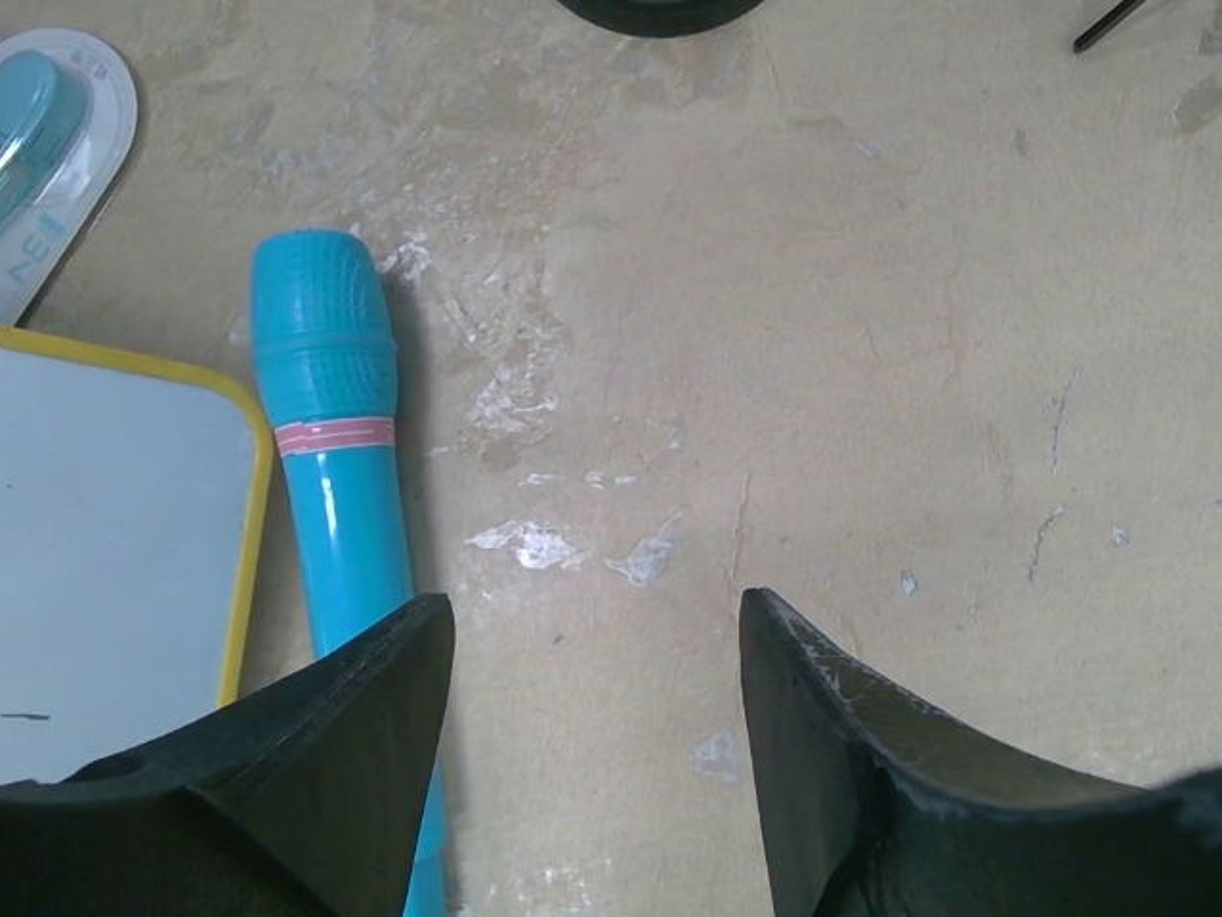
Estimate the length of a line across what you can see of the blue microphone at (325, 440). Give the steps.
Physical span ≈ 3.5 cm
Edge pixels: (280, 450), (394, 426)
Apparent span = sqrt((394 - 280)^2 + (450 - 426)^2) = 116 px
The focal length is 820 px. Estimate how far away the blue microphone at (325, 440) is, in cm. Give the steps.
Depth = focal length * physical span / apparent span = 820 * 3.5 / 116 = 24.7 cm
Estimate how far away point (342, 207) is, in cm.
29.6
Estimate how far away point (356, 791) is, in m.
0.09
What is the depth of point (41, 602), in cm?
22.1
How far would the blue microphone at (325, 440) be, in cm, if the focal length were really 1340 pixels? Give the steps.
Depth = focal length * physical span / apparent span = 1340 * 3.5 / 116 = 40.4 cm
